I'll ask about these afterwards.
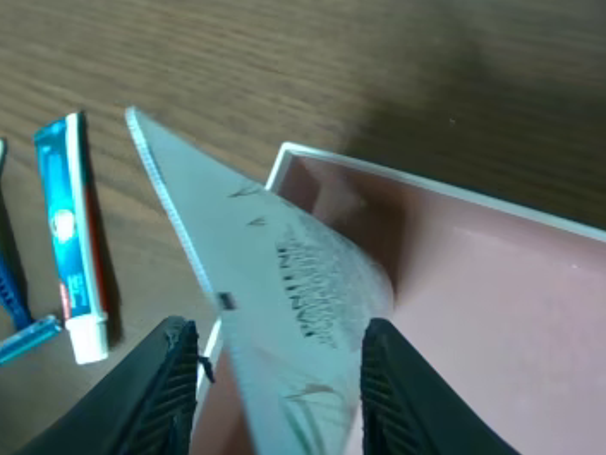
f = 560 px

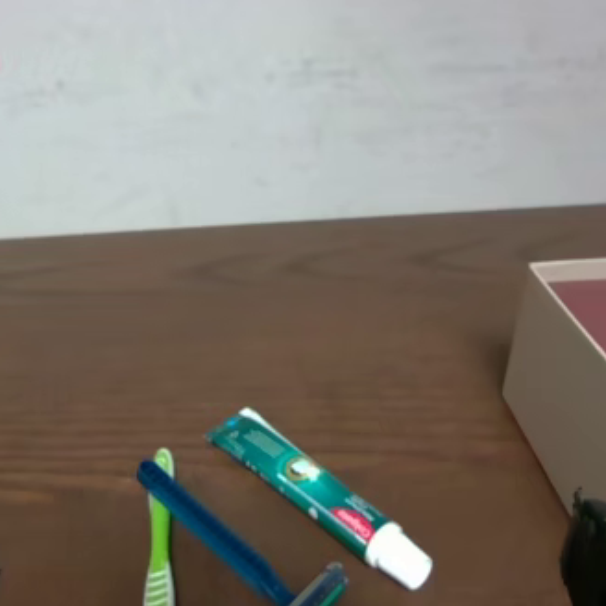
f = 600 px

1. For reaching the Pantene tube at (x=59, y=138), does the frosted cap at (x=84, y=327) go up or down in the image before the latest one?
up
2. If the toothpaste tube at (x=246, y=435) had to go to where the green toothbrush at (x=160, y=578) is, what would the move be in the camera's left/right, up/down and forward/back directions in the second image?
left: 0.035 metres, down: 0.047 metres and back: 0.078 metres
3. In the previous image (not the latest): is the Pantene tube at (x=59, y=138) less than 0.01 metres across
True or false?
false
